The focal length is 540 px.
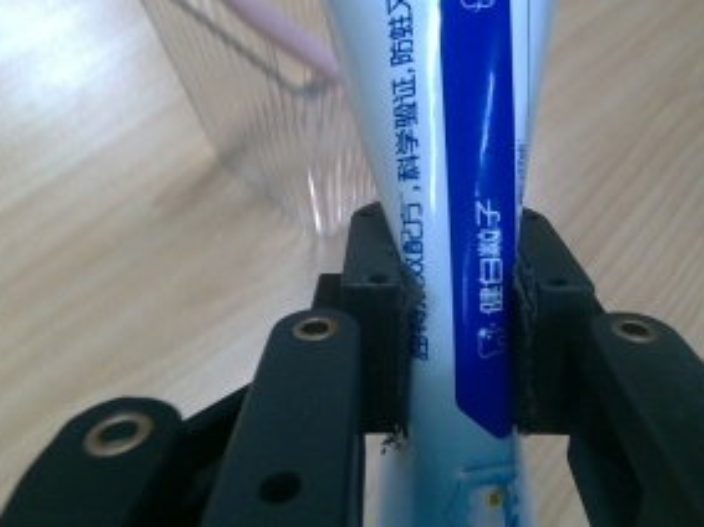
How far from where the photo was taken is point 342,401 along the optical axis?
2.45 inches

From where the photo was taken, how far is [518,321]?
0.083 m

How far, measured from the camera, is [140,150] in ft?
0.967

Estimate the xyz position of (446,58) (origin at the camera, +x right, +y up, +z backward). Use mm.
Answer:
(14, 30, -77)

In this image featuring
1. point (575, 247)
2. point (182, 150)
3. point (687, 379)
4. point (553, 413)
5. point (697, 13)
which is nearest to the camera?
point (687, 379)

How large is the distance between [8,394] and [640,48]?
1.279 feet

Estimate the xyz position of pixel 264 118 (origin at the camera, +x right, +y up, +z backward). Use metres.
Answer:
(-0.031, 0.053, -0.201)

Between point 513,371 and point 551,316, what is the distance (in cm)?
1.3

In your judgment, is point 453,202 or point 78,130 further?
point 78,130

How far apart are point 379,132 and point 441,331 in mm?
33

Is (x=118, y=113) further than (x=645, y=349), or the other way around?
(x=118, y=113)

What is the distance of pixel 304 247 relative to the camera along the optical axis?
26.8 cm

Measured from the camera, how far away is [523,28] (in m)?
0.078

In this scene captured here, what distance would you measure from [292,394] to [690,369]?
0.049m

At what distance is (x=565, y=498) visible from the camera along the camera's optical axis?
21.6 centimetres

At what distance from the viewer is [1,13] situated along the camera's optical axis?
33.9cm

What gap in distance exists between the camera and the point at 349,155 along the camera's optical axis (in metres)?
0.207
